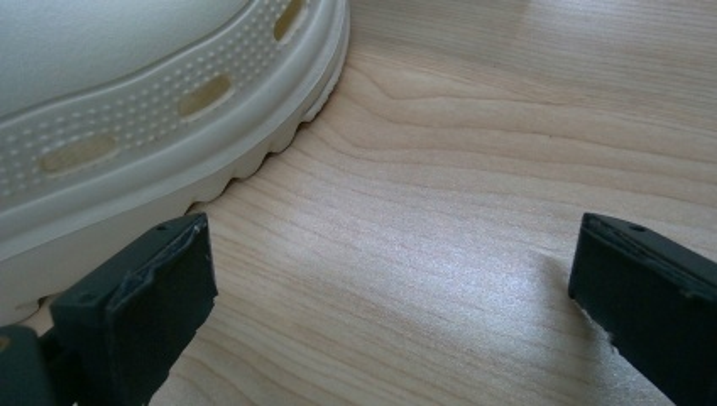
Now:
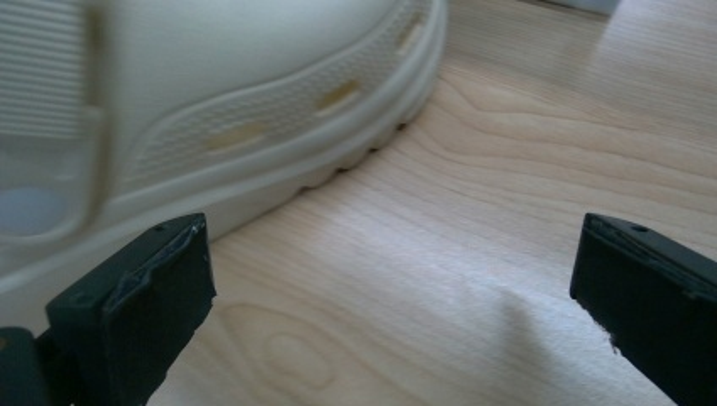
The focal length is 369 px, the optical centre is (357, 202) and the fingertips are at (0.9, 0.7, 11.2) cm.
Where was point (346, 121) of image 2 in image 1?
[226, 125]
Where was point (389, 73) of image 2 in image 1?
[272, 66]
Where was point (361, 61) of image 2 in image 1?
[225, 55]
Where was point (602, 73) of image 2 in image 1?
[527, 45]
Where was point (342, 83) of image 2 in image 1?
[206, 82]
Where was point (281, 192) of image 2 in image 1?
[168, 208]
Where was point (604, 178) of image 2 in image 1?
[528, 163]
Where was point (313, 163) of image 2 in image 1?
[196, 175]
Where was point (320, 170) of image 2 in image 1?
[207, 181]
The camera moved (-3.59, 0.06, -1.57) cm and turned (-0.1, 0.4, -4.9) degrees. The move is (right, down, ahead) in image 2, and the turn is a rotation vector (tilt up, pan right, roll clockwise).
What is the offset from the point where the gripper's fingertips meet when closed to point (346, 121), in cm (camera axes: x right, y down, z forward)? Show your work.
In image 1: (226, 125)
Lens distortion: small
Without the rotation = (226, 125) rotated by (0.1, -0.4, 4.9) degrees = (230, 113)
Shift in x = 230 - 346 = -116 px
Pixels from centre = 230 - 357 = -127 px
Depth = (focal length × move right - pixels from centre × move ahead) / shift = (369 × (-3.59) - (-127) × (-1.57)) / (-116) = (-1324.71 - 199.39) / (-116) = -1524.1 / (-116) = 13.1 cm
Right of the camera = (x - centre x) × depth / focal length = (346 - 357) × 13.1 / 369 = -0.4 cm
Down from the camera = (y - centre y) × depth / focal length = (121 - 202) × 13.1 / 369 = -2.9 cm
From the fingertips = (right, down, depth) - fingertips = (-0.4, -2.9, 13.1) - (0.9, 0.7, 11.2) = (-1.3, -3.6, 1.9) cm
Between the fingers? no
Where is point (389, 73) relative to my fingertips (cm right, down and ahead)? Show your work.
In image 1: (272, 66)
Lens distortion: small
Without the rotation = (272, 66) rotated by (0.1, -0.4, 4.9) degrees = (281, 58)
Shift in x = 281 - 389 = -108 px
Pixels from centre = 281 - 357 = -76 px
Depth = (focal length × move right - pixels from centre × move ahead) / shift = (369 × (-3.59) - (-76) × (-1.57)) / (-108) = (-1324.71 - 119.32) / (-108) = -1444.03 / (-108) = 13.4 cm
Right of the camera = (x - centre x) × depth / focal length = (389 - 357) × 13.4 / 369 = 1.2 cm
Down from the camera = (y - centre y) × depth / focal length = (73 - 202) × 13.4 / 369 = -4.7 cm
From the fingertips = (right, down, depth) - fingertips = (1.2, -4.7, 13.4) - (0.9, 0.7, 11.2) = (0.3, -5.4, 2.2) cm
Between the fingers? no
